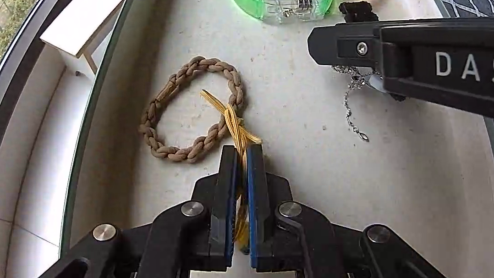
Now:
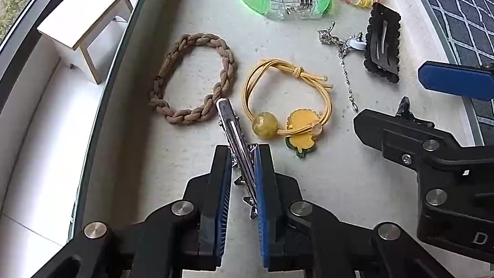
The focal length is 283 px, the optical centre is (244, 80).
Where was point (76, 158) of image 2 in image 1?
hidden
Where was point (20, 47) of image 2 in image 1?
[24, 56]
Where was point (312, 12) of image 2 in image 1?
[313, 14]
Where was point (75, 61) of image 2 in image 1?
[80, 68]
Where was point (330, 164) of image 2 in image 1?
[334, 183]
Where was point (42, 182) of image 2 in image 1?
[52, 190]
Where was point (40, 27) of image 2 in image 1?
[43, 36]
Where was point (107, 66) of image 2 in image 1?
hidden
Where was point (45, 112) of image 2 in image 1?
[52, 120]
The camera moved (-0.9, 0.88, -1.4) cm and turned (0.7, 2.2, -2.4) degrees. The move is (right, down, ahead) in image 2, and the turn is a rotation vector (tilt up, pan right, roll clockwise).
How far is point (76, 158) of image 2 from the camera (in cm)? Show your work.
Match in image 1: hidden, so can't triangulate
Depth ≈ 65.2 cm
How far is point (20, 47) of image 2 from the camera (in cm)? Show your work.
Match in image 1: (24, 56)
Lens distortion: too large to triangulate
Depth ≈ 60.1 cm
